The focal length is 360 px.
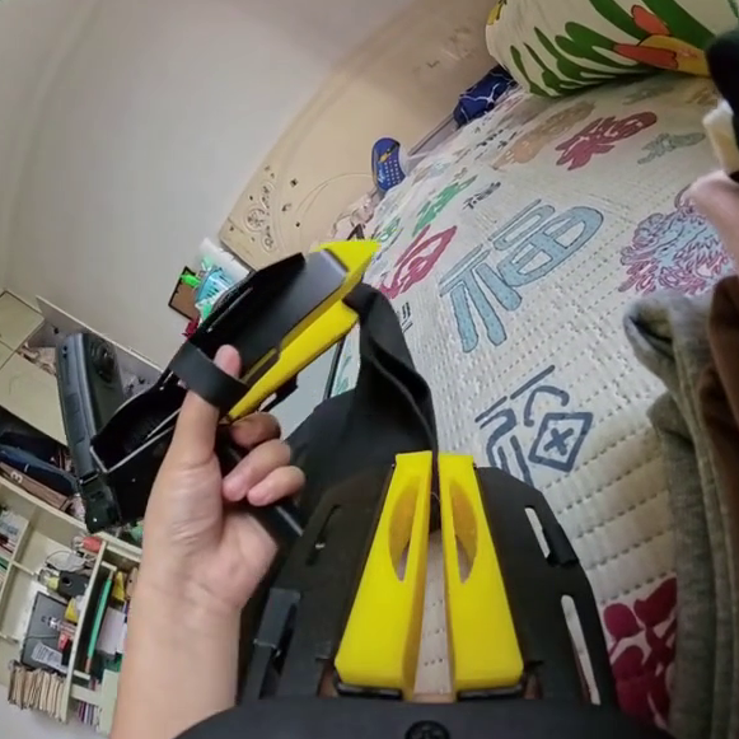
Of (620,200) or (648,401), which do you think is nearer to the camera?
(648,401)

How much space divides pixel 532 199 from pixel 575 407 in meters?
0.351

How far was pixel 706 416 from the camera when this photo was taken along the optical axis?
0.253 ft

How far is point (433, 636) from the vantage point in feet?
0.554

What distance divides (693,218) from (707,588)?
10.02 inches

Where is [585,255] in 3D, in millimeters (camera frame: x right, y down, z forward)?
(171, -105, 265)

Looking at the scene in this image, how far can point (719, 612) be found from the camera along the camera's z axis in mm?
55

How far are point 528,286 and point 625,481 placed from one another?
0.685ft

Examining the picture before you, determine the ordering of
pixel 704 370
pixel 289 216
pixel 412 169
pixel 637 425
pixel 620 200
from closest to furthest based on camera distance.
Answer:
pixel 704 370, pixel 637 425, pixel 620 200, pixel 412 169, pixel 289 216

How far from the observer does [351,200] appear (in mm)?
2325

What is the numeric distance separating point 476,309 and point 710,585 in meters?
0.315

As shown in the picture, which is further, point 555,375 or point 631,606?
point 555,375

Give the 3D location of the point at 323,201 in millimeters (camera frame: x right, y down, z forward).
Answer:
(-325, -1118, 2362)

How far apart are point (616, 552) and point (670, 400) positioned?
7.4 centimetres

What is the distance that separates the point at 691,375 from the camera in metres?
0.084

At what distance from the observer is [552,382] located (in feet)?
0.704

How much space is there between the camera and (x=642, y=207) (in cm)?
24.2

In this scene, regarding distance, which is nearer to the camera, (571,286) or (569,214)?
(571,286)

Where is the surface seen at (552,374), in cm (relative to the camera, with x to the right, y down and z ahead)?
(11.9, -0.1, 21.9)

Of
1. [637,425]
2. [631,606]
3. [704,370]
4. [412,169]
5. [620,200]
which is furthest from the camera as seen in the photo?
[412,169]

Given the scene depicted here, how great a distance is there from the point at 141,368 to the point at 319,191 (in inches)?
94.01

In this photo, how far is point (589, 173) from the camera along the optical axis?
0.351 meters

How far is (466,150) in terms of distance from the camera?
1088 millimetres
